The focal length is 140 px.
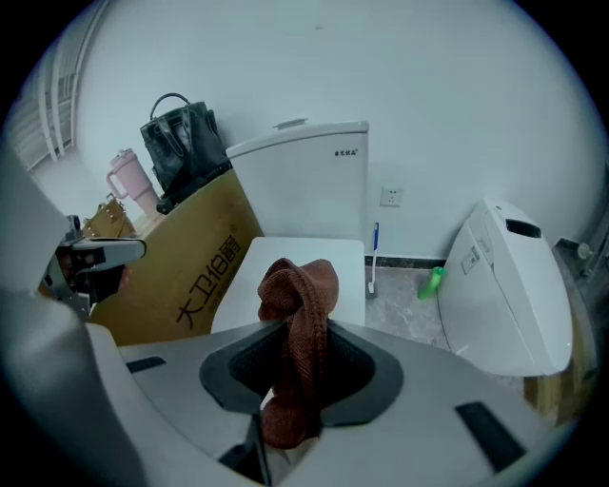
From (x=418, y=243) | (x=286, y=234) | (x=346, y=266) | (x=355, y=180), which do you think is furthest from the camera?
(x=418, y=243)

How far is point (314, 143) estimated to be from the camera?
0.874 feet

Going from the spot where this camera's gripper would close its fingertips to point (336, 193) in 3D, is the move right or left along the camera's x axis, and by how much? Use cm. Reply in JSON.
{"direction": "right", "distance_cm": 8.6}

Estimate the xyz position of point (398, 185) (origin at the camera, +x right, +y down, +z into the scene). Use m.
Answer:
(0.356, -0.234, 0.467)

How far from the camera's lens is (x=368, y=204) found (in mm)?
558

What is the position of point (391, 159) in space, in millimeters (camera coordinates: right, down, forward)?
(301, -305, 409)

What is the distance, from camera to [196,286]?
0.369 m

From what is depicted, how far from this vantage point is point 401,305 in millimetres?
625

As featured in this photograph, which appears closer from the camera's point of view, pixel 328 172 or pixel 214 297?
pixel 328 172

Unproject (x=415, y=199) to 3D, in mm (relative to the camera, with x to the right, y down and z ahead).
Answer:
(445, -193, 480)

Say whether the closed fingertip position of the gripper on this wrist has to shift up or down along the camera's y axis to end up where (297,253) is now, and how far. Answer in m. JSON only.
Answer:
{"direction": "up", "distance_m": 0.035}

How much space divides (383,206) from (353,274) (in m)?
0.381

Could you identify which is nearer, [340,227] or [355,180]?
[355,180]

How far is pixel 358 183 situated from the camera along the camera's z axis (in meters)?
0.308

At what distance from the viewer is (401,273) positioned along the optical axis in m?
0.741

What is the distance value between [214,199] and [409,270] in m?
1.018

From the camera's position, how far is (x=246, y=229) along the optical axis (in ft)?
1.927

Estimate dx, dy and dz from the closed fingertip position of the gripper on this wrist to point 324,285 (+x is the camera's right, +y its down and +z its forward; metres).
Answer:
(0.023, -0.021, 0.010)

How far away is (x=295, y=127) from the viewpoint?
254 millimetres

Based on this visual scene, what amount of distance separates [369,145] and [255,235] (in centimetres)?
58.5

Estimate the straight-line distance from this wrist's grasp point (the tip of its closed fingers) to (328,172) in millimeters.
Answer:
309

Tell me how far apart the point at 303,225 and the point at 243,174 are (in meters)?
0.232

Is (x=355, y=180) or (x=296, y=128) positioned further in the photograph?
(x=355, y=180)

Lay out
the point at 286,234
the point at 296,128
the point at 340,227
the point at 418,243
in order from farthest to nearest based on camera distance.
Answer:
the point at 418,243 > the point at 286,234 > the point at 340,227 > the point at 296,128

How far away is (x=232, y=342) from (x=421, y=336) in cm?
81.7

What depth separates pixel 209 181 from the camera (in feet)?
1.278

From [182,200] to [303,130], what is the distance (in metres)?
0.361
